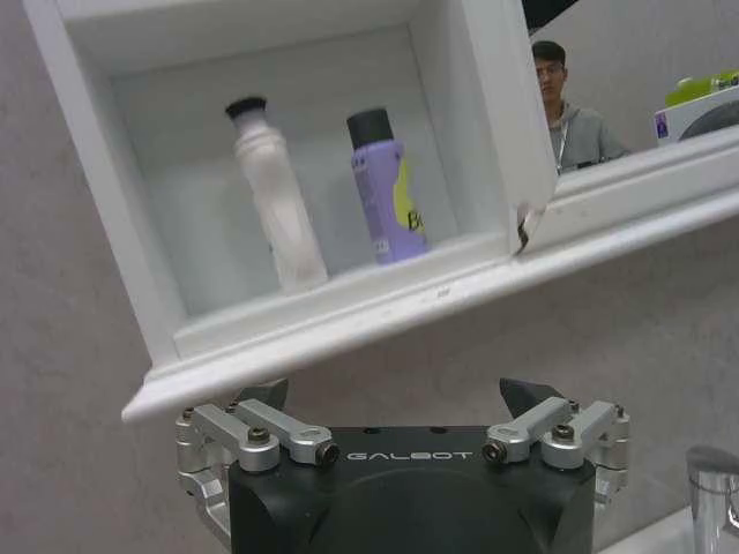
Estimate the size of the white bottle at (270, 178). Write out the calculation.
Physical span ≈ 14.5 cm
Edge pixels: (244, 99), (307, 288)
Span in pixels = sqrt((307 - 244)^2 + (288 - 99)^2) = 199 px
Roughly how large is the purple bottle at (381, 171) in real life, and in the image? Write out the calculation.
Physical span ≈ 12.1 cm
Edge pixels: (367, 111), (403, 259)
Span in pixels = sqrt((403 - 367)^2 + (259 - 111)^2) = 152 px
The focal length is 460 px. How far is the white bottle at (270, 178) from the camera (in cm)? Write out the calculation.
Depth = focal length * physical span / span in pixels = 460 * 14.5 / 199 = 33.5 cm
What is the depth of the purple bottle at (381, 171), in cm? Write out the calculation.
Depth = focal length * physical span / span in pixels = 460 * 12.1 / 152 = 36.6 cm
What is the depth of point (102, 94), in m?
0.317
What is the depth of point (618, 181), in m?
0.368
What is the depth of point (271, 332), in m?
0.320
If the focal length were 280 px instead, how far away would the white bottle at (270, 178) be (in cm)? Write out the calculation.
Depth = focal length * physical span / span in pixels = 280 * 14.5 / 199 = 20.4 cm
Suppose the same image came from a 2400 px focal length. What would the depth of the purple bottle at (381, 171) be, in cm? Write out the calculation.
Depth = focal length * physical span / span in pixels = 2400 * 12.1 / 152 = 191.1 cm
